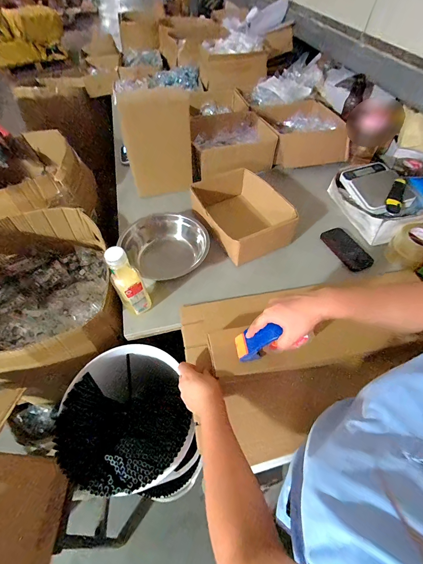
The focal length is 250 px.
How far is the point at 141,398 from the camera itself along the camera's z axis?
2.123 ft

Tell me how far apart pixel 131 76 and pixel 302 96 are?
3.372ft

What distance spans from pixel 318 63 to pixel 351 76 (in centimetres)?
38.8

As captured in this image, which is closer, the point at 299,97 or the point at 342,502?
the point at 342,502

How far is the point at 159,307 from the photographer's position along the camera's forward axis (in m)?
0.649

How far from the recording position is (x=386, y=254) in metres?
0.734

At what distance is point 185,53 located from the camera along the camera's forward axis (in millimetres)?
1449

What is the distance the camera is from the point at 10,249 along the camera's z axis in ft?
2.712

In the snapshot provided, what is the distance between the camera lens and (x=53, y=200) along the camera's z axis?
849mm

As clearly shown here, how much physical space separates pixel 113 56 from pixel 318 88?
1426 mm

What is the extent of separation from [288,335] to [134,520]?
1.055 m

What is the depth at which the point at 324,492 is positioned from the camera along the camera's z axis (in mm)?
226

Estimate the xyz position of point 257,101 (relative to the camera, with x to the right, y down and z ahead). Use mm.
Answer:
(236, -919, 1282)

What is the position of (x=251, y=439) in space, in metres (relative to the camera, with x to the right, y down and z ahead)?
(0.079, 0.312, 0.498)

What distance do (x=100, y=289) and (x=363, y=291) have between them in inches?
30.87

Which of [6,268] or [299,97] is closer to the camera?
[6,268]

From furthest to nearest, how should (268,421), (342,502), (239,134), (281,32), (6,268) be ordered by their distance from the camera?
1. (281,32)
2. (239,134)
3. (6,268)
4. (268,421)
5. (342,502)

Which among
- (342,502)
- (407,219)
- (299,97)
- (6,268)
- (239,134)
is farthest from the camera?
(299,97)

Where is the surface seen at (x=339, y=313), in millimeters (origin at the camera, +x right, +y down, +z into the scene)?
(195, 47, 386)

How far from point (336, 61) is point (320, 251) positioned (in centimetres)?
108.2

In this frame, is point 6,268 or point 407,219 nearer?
point 407,219

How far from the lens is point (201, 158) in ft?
3.169

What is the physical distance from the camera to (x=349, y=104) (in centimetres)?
111.6
